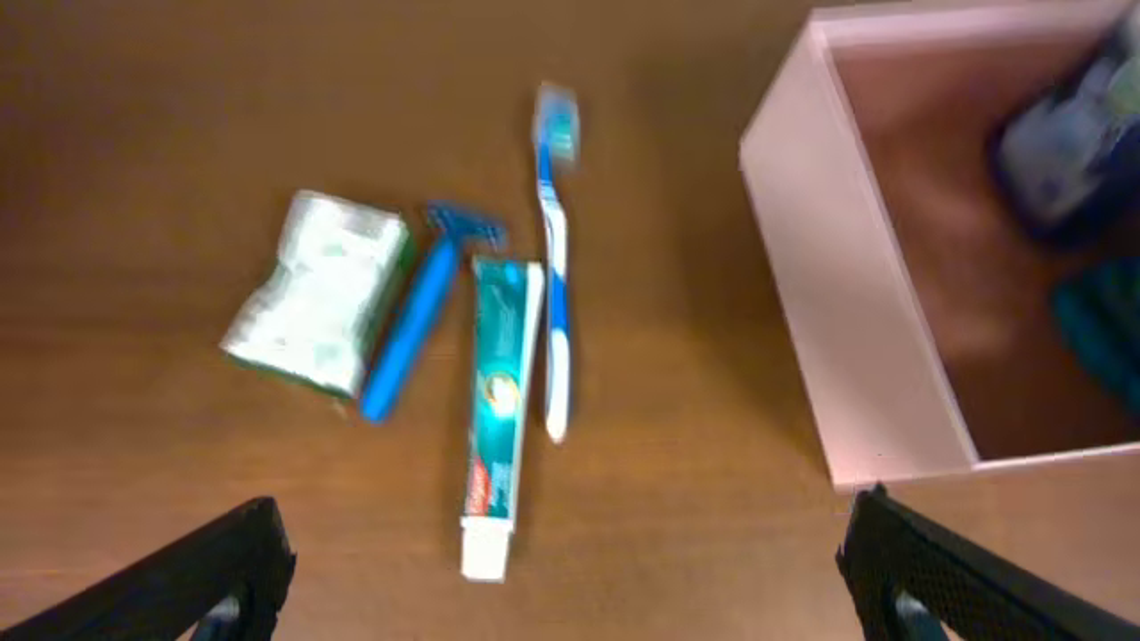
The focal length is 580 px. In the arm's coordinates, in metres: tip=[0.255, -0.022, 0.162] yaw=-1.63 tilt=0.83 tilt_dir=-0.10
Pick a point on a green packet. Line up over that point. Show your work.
Green packet: pixel (317, 289)
Where the gripper would land: (551, 540)
Offset right in the image ≈ -0.106 m
Offset up in the image ≈ 0.101 m
Image right, in the arm's axes = (cos(yaw), sin(yaw)) = (cos(-1.63), sin(-1.63)) = (-0.059, -0.998)
Image up, in the arm's axes = (-sin(yaw), cos(yaw)) = (0.998, -0.059)
Move = offset right × image right + offset up × image up = -0.106 × (-0.059, -0.998) + 0.101 × (0.998, -0.059) = (0.107, 0.100) m
Target = tip + move = (0.255, -0.022) + (0.107, 0.100) = (0.362, 0.078) m
Length of the move = √(0.107² + 0.100²) = 0.146 m
Lined up already (within 0.02 m)? 0.146 ≥ 0.02, so no
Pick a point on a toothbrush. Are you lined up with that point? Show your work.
Toothbrush: pixel (554, 267)
Where the gripper would land: (551, 540)
Offset right in the image ≈ -0.003 m
Offset up in the image ≈ 0.127 m
Image right, in the arm's axes = (cos(yaw), sin(yaw)) = (cos(-1.63), sin(-1.63)) = (-0.059, -0.998)
Image up, in the arm's axes = (-sin(yaw), cos(yaw)) = (0.998, -0.059)
Move = offset right × image right + offset up × image up = -0.003 × (-0.059, -0.998) + 0.127 × (0.998, -0.059) = (0.127, -0.004) m
Target = tip + move = (0.255, -0.022) + (0.127, -0.004) = (0.382, -0.026) m
Length of the move = √(0.127² + (-0.004)²) = 0.127 m
Lined up (within 0.02 m)? 0.127 ≥ 0.02, so no
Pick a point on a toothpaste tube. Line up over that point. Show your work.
Toothpaste tube: pixel (501, 410)
Where the gripper would land: (551, 540)
Offset right in the image ≈ -0.024 m
Offset up in the image ≈ 0.054 m
Image right, in the arm's axes = (cos(yaw), sin(yaw)) = (cos(-1.63), sin(-1.63)) = (-0.059, -0.998)
Image up, in the arm's axes = (-sin(yaw), cos(yaw)) = (0.998, -0.059)
Move = offset right × image right + offset up × image up = -0.024 × (-0.059, -0.998) + 0.054 × (0.998, -0.059) = (0.055, 0.021) m
Target = tip + move = (0.255, -0.022) + (0.055, 0.021) = (0.310, -0.001) m
Length of the move = √(0.055² + 0.021²) = 0.059 m
Lined up already (within 0.02 m)? 0.059 ≥ 0.02, so no
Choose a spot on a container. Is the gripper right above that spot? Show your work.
Container: pixel (855, 303)
Where the gripper would land: (551, 540)
Offset right in the image ≈ 0.121 m
Offset up in the image ≈ 0.091 m
Image right, in the arm's axes = (cos(yaw), sin(yaw)) = (cos(-1.63), sin(-1.63)) = (-0.059, -0.998)
Image up, in the arm's axes = (-sin(yaw), cos(yaw)) = (0.998, -0.059)
Move = offset right × image right + offset up × image up = 0.121 × (-0.059, -0.998) + 0.091 × (0.998, -0.059) = (0.084, -0.126) m
Target = tip + move = (0.255, -0.022) + (0.084, -0.126) = (0.339, -0.148) m
Length of the move = √(0.084² + (-0.126)²) = 0.151 m
Lined up (within 0.02 m)? 0.151 ≥ 0.02, so no
